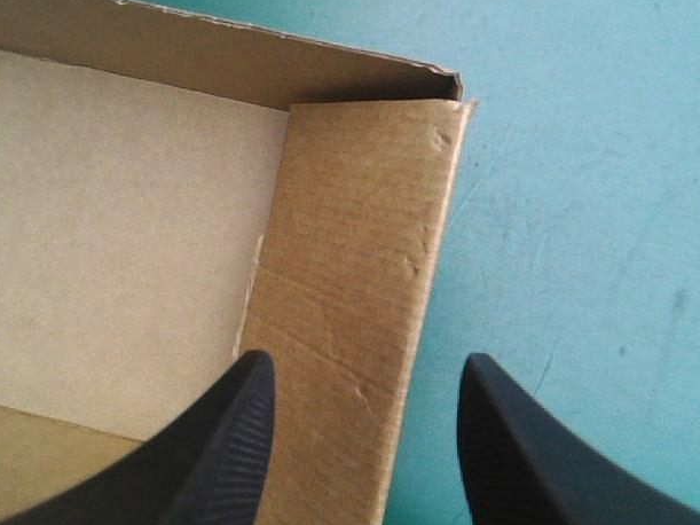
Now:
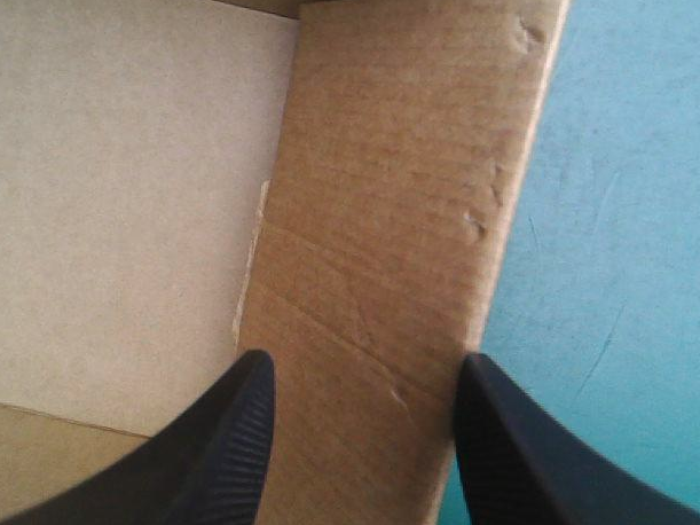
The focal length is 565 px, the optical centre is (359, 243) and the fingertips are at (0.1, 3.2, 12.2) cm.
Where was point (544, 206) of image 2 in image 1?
[492, 258]
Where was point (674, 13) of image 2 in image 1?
[581, 115]
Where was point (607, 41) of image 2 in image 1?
[533, 135]
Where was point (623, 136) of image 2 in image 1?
[550, 205]
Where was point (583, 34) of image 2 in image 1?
[515, 129]
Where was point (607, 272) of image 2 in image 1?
[543, 311]
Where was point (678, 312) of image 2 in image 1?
[602, 343]
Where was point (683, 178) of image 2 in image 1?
[597, 237]
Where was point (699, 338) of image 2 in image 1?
[620, 365]
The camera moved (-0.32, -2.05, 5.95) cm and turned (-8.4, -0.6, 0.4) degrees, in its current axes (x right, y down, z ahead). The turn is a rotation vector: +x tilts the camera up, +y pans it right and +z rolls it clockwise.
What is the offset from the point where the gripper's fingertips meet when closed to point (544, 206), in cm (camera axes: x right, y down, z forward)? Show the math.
Match in image 1: (492, 258)
Lens distortion: small
Without the rotation = (492, 258) rotated by (8.4, 0.6, -0.4) degrees = (499, 174)
Parallax in x = 499 − 544 = -45 px
Pixels from centre = 499 − 359 = 140 px
Depth = (focal length × move right − pixels from centre × move ahead) / parallax = (565 × (-0.32) − 140 × 5.95) / (-45) = (-180.8 − 833) / (-45) = -1013.8 / (-45) = 22.5 cm
Right of the camera = (x − centre x) × depth / focal length = (544 − 359) × 22.5 / 565 = 7.4 cm
Down from the camera = (y − centre y) × depth / focal length = (206 − 243) × 22.5 / 565 = -1.5 cm
From the fingertips = (right, down, depth) − fingertips = (7.4, -1.5, 22.5) − (0.1, 3.2, 12.2) = (7.3, -4.7, 10.3) cm
Between the fingers? no
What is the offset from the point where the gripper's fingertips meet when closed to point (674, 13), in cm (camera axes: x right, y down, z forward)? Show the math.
Match in image 1: (581, 115)
Lens distortion: small
Without the rotation = (581, 115) rotated by (8.4, 0.6, -0.4) degrees = (597, 22)
Parallax in x = 597 − 674 = -77 px
Pixels from centre = 597 − 359 = 238 px
Depth = (focal length × move right − pixels from centre × move ahead) / parallax = (565 × (-0.32) − 238 × 5.95) / (-77) = (-180.8 − 1416.1) / (-77) = -1596.9 / (-77) = 20.7 cm
Right of the camera = (x − centre x) × depth / focal length = (674 − 359) × 20.7 / 565 = 11.5 cm
Down from the camera = (y − centre y) × depth / focal length = (13 − 243) × 20.7 / 565 = -8.4 cm
From the fingertips = (right, down, depth) − fingertips = (11.5, -8.4, 20.7) − (0.1, 3.2, 12.2) = (11.4, -11.6, 8.5) cm
Between the fingers? no
